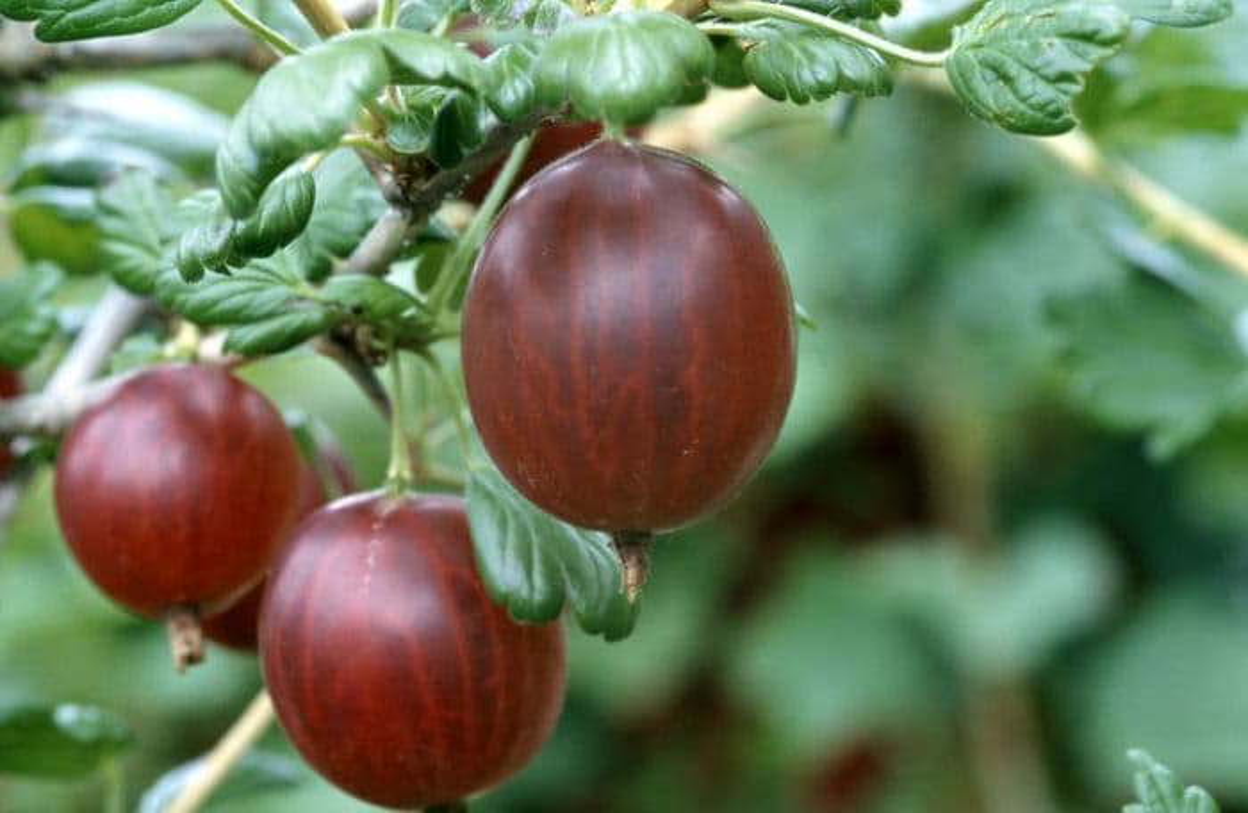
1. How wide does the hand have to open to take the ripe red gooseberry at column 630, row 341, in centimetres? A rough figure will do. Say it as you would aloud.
two centimetres
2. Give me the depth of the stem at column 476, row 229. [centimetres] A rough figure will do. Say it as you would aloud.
twenty-one centimetres
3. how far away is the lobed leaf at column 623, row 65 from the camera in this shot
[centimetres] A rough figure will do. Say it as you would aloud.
sixteen centimetres
